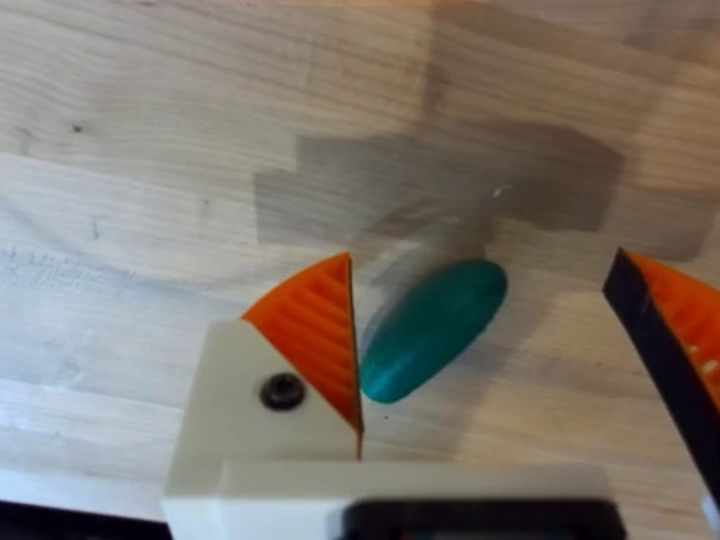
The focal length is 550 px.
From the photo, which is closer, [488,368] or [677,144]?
[677,144]

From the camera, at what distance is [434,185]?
0.686 ft

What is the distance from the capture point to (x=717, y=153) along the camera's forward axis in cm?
20.0

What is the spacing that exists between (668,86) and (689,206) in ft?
0.164

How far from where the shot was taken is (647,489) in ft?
1.021

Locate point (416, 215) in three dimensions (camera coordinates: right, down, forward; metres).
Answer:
(0.022, -0.022, 0.217)

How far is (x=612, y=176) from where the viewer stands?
206mm

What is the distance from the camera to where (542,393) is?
0.270 meters

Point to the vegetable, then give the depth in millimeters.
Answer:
(434, 330), 222 millimeters

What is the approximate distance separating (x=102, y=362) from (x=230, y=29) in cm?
17.1

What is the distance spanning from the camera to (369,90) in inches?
7.49

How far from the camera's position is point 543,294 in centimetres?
23.7

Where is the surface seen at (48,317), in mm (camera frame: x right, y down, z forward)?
(-143, 22, 249)

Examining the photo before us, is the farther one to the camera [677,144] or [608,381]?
[608,381]

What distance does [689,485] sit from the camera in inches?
12.12

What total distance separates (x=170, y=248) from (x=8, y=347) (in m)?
0.106

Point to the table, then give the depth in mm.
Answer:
[101,179], 210 mm

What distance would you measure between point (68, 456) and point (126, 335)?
106 millimetres
